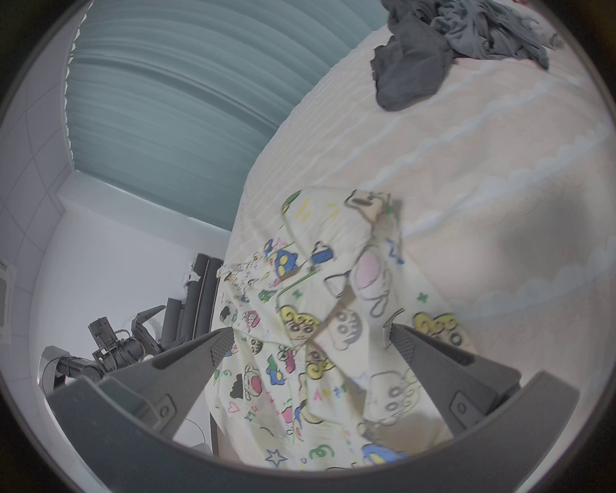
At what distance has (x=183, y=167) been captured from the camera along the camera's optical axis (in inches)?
52.43

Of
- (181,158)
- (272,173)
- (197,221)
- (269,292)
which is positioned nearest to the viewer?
(269,292)

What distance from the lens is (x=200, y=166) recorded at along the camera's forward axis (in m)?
1.353

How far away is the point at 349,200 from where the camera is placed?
0.400 feet

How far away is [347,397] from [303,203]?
0.565 feet

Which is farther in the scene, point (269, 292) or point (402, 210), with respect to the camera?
point (269, 292)

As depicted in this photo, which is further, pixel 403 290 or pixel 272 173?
pixel 272 173

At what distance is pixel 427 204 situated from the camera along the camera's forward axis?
0.395 ft

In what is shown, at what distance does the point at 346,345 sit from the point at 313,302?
5.3cm

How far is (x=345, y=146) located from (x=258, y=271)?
28.7 cm

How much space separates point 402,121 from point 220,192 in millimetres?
1931

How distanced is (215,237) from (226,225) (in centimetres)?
24.0

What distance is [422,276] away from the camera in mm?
109

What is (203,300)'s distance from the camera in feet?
5.740

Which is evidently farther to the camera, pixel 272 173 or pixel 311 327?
pixel 272 173

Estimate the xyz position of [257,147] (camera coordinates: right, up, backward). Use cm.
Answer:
(-42.7, 85.1, -125.8)

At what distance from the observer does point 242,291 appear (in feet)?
1.247

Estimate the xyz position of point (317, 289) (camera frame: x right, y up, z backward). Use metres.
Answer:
(0.009, -0.036, -0.140)

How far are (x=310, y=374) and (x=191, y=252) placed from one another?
2351 millimetres

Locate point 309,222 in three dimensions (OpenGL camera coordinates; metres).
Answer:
(0.001, 0.018, -0.125)

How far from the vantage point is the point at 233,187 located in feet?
5.400

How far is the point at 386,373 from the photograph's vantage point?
9.3 cm

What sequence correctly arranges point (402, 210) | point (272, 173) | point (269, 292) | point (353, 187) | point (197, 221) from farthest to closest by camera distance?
point (197, 221), point (272, 173), point (269, 292), point (353, 187), point (402, 210)
